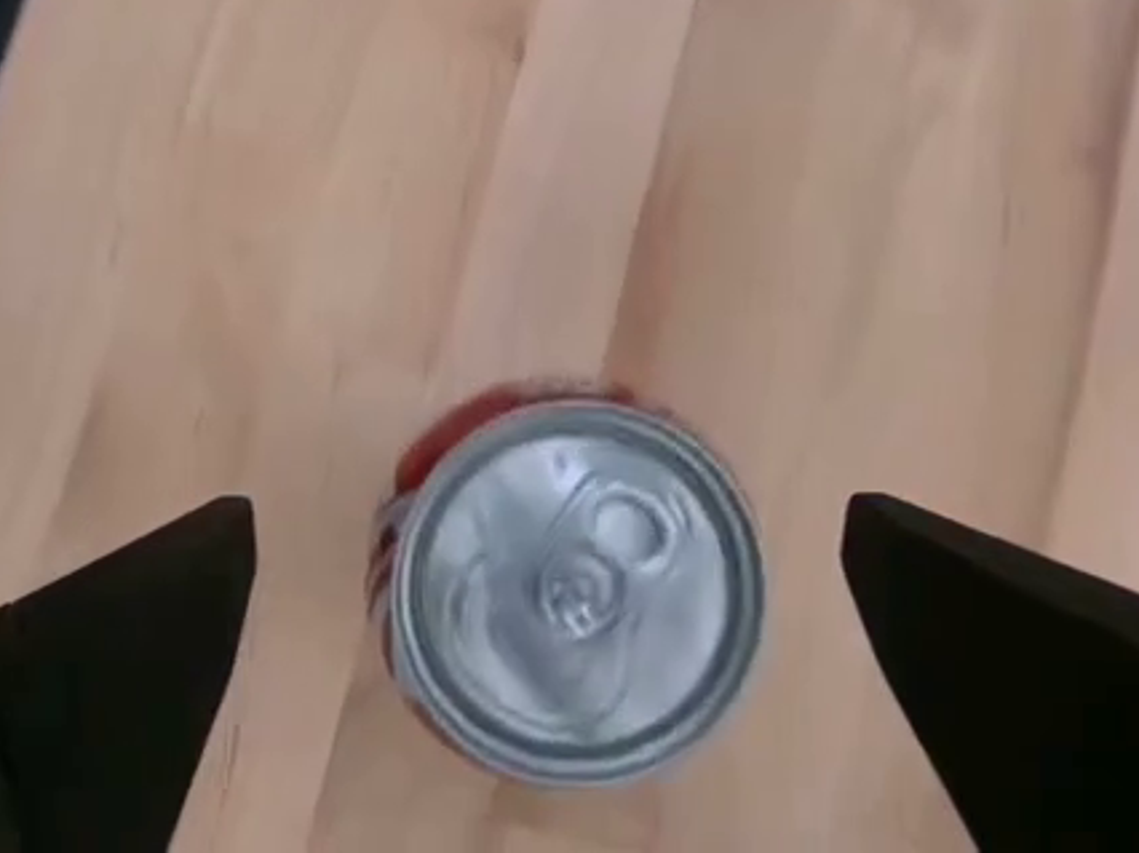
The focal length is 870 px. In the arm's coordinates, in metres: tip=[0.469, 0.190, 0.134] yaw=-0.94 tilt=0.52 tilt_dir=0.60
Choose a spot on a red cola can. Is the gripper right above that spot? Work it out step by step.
Red cola can: pixel (570, 592)
Spot straight below the gripper: (547, 524)
Offset right in the image ≈ 0.003 m
Offset up in the image ≈ -0.010 m
Image right, in the arm's axes = (cos(yaw), sin(yaw)) = (cos(-0.94), sin(-0.94)) = (0.590, -0.808)
Image up, in the arm's axes = (-sin(yaw), cos(yaw)) = (0.808, 0.590)
Move = offset right × image right + offset up × image up = 0.003 × (0.590, -0.808) + (-0.010) × (0.808, 0.590) = (-0.006, -0.008) m
New position = tip + move = (0.469, 0.190) + (-0.006, -0.008) = (0.463, 0.182) m
Length of the move = √((-0.006)² + (-0.008)²) = 0.010 m
Lined up (within 0.02 m)? 0.010 < 0.02, so yes
